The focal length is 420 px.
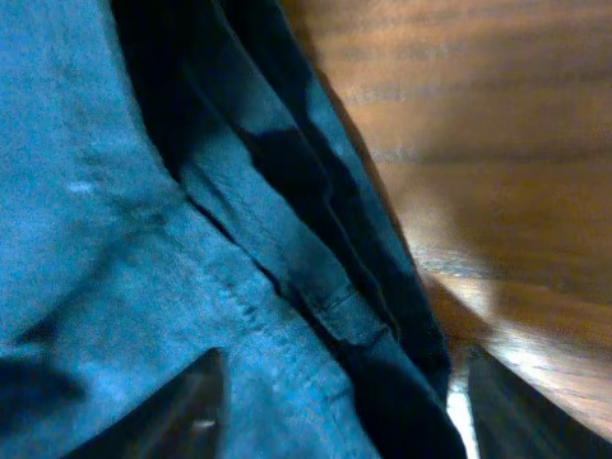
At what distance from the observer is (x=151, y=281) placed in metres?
0.137

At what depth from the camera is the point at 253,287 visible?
0.120 m

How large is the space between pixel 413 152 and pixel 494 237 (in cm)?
3.0

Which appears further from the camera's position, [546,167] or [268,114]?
[268,114]

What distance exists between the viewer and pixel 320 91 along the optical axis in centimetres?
11.2

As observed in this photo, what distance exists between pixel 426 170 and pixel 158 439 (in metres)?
0.083

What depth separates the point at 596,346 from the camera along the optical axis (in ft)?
0.304

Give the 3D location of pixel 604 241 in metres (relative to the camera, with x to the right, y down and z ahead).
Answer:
(0.069, 0.003, 0.089)

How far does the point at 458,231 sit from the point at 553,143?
0.100ft

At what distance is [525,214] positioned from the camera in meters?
0.096

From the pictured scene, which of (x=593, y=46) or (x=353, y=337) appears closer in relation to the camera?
(x=593, y=46)

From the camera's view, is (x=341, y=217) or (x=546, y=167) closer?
(x=546, y=167)

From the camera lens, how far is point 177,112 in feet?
0.405

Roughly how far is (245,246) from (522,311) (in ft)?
0.248

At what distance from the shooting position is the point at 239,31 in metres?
0.117

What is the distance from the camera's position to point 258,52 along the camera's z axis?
0.116 meters

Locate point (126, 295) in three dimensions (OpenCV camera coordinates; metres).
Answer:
(-0.059, 0.022, 0.143)
